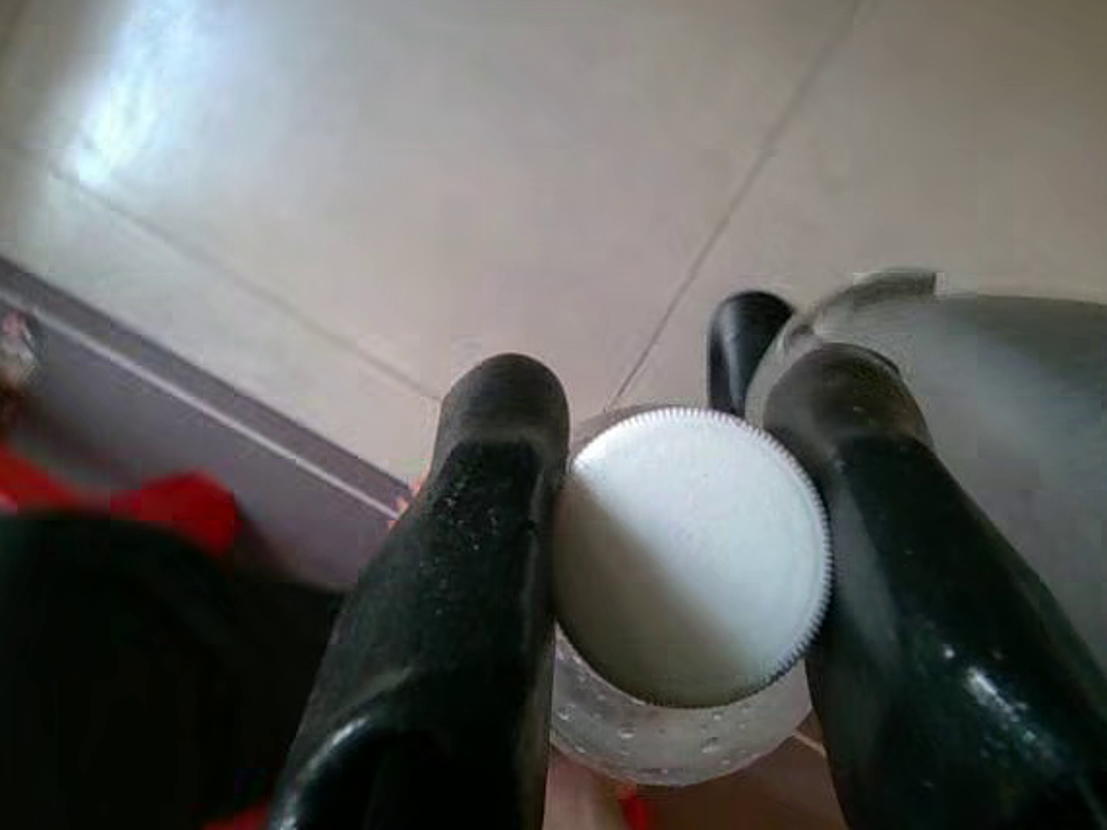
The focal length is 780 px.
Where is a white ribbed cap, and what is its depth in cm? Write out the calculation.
Location: (689, 525)
Edges: (691, 409), (691, 705)
Size in pixels = 705 − 409 = 296 px
Real size ≈ 2.8 cm
Distance = focal length × real size ÷ size in pixels = 780 × 2.8 ÷ 296 = 7.4 cm
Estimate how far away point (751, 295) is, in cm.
61.5
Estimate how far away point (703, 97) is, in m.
0.595
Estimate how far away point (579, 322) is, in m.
0.628
